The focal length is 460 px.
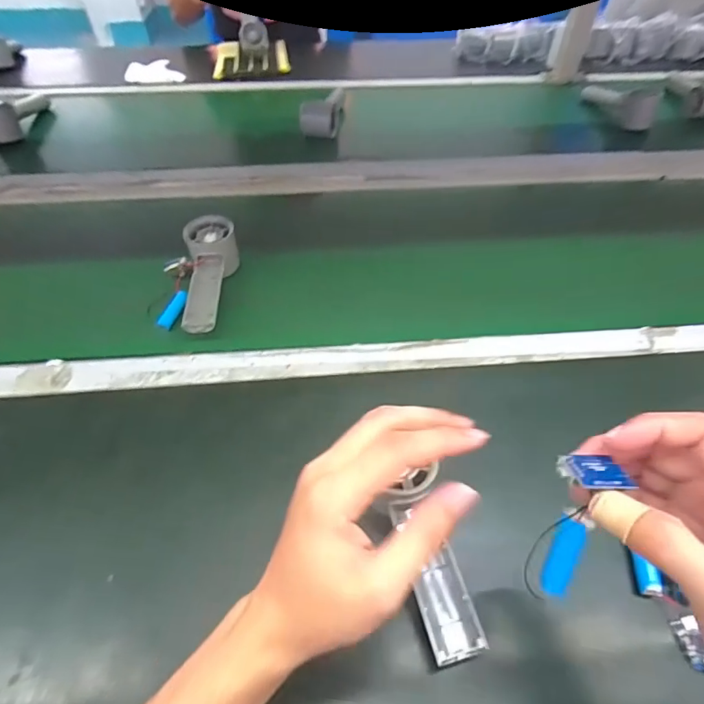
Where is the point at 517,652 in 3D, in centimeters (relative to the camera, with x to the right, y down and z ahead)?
(15.6, 28.4, 43.3)

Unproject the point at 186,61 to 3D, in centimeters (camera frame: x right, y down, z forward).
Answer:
(-42.6, -74.8, 118.0)

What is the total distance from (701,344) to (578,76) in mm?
696

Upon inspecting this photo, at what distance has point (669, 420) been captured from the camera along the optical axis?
0.21m

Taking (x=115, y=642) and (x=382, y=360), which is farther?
(x=382, y=360)

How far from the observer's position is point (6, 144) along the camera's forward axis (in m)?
0.76

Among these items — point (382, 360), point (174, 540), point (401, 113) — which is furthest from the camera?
point (401, 113)

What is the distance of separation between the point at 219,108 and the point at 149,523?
1.08 m

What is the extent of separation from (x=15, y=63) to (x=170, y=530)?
111.6 cm

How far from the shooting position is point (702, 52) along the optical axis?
3.218ft

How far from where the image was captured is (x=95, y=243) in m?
1.08

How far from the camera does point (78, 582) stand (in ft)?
1.10

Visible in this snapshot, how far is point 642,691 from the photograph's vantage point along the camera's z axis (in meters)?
0.38

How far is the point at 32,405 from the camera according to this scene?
440 mm

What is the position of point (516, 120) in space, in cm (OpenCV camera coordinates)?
(33.5, -47.1, 93.4)

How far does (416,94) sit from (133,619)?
0.99 m

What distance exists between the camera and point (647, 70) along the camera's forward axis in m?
1.01

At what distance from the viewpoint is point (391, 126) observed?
97.1 centimetres

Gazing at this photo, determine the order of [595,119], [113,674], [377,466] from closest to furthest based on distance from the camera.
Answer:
[377,466]
[113,674]
[595,119]

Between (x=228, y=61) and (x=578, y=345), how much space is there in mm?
931

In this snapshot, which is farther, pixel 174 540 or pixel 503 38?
pixel 503 38

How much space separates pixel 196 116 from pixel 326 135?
0.56m

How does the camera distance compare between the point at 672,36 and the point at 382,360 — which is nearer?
the point at 382,360
